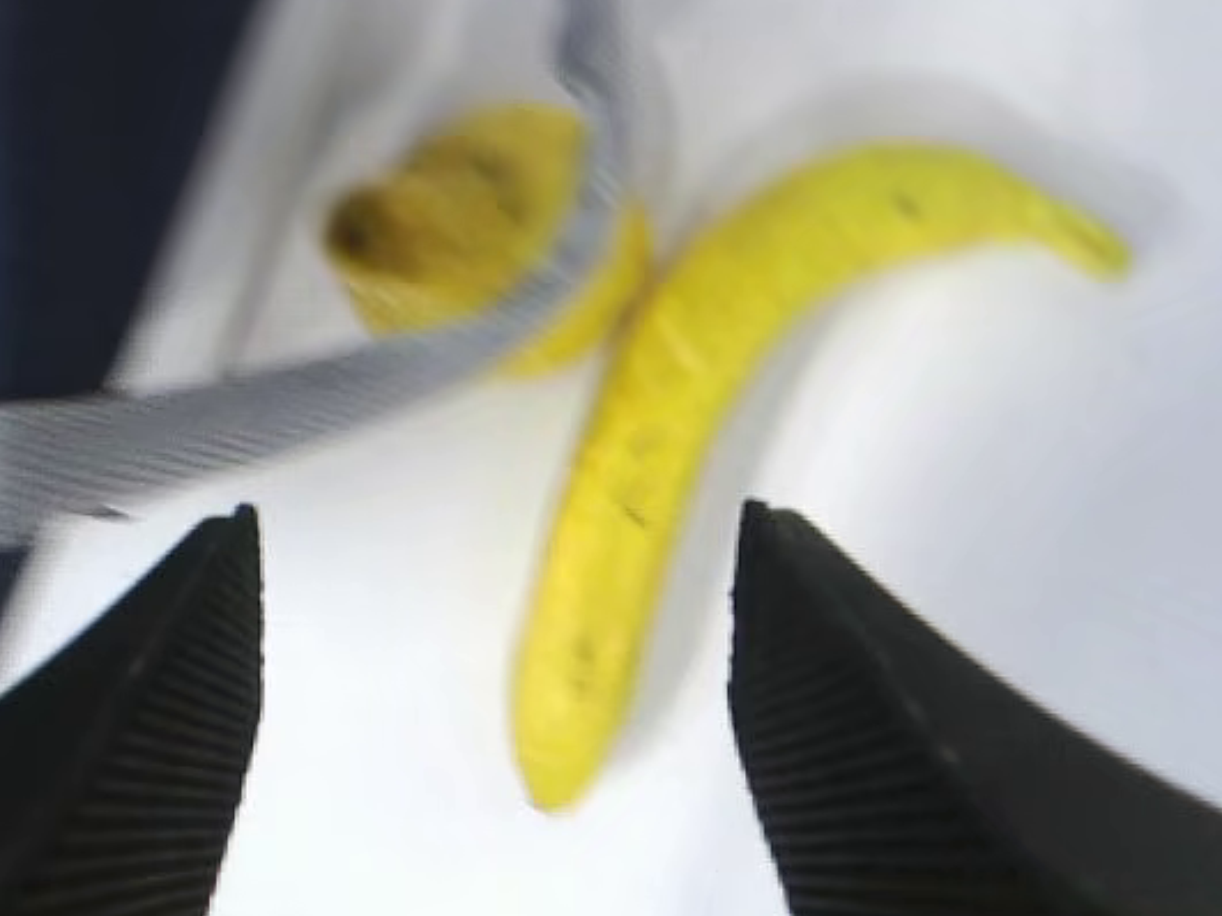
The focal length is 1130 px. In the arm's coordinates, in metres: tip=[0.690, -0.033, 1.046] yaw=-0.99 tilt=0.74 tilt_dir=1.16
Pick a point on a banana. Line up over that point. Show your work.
Banana: at (877, 208)
Going straight down, the gripper lands at: (834, 558)
Error right in the picture: about 0.021 m
Error up in the picture: about 0.095 m
Picture right, in the arm's axes = (cos(yaw), sin(yaw)) = (cos(-0.99), sin(-0.99)) = (0.549, -0.836)
Picture up, in the arm's axes = (-sin(yaw), cos(yaw)) = (0.836, 0.549)
Move = error right * picture right + error up * picture up = 0.021 * (0.549, -0.836) + 0.095 * (0.836, 0.549) = (0.091, 0.035) m
Target = tip + move = (0.690, -0.033) + (0.091, 0.035) = (0.781, 0.002) m
Length of the move = sqrt(0.091^2 + 0.035^2) = 0.097 m
Lined up to begin with (within 0.02 m)? 0.097 >= 0.02, so no
